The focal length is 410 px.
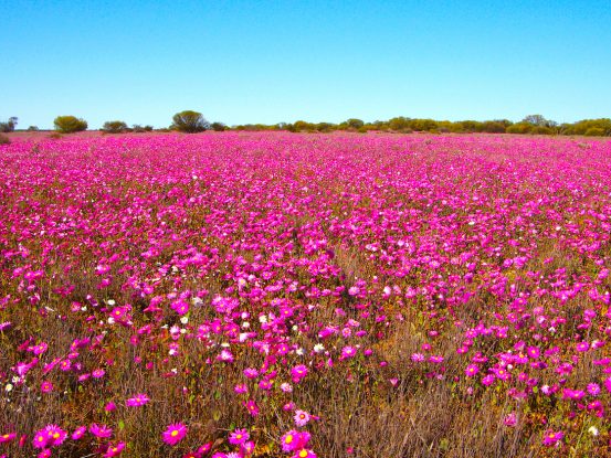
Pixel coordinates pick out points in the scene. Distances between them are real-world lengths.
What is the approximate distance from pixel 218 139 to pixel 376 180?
17.9 meters

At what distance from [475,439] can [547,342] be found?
1.63 metres

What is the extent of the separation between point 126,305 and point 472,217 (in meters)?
5.66

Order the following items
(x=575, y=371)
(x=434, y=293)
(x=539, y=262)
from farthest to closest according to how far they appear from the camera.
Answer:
1. (x=539, y=262)
2. (x=434, y=293)
3. (x=575, y=371)

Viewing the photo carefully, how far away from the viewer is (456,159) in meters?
15.0

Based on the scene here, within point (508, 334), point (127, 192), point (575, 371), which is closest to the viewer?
point (575, 371)

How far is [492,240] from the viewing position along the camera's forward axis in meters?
5.76

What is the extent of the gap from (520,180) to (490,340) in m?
8.59

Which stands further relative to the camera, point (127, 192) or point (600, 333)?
point (127, 192)

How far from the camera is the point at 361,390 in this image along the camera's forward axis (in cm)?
277

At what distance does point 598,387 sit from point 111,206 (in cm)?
754

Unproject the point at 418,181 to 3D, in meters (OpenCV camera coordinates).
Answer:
(2.73, -1.15, 9.89)

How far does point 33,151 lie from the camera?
670 inches

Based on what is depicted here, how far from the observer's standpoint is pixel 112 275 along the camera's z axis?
4.41m

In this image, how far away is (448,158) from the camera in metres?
15.5

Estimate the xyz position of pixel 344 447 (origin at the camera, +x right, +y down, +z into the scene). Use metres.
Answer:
(0.21, 1.18, 2.20)

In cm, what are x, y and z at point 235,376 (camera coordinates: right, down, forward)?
(-49, 104, 285)

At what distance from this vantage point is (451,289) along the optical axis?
165 inches

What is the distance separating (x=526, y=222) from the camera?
22.2 feet

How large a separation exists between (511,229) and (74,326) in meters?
6.00

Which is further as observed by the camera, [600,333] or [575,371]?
[600,333]

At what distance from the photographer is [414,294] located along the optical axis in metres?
3.96

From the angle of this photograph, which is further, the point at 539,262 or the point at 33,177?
the point at 33,177
